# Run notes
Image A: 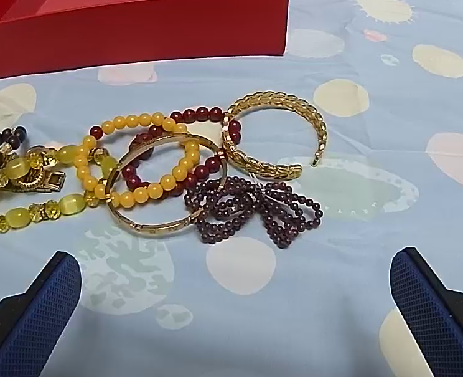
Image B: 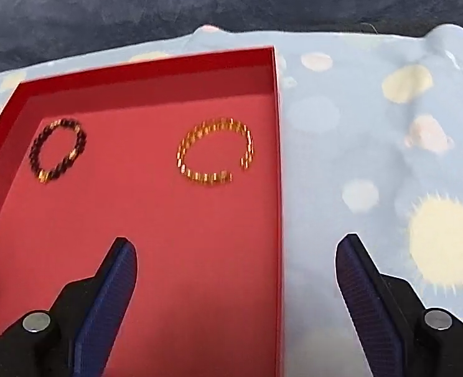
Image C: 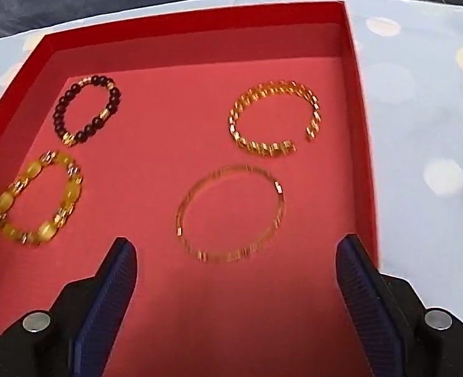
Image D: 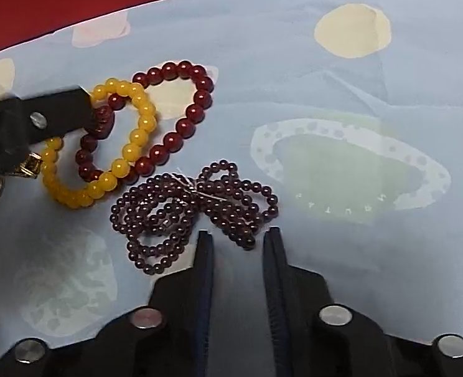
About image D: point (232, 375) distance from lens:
114 mm.
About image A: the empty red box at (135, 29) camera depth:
238 mm.
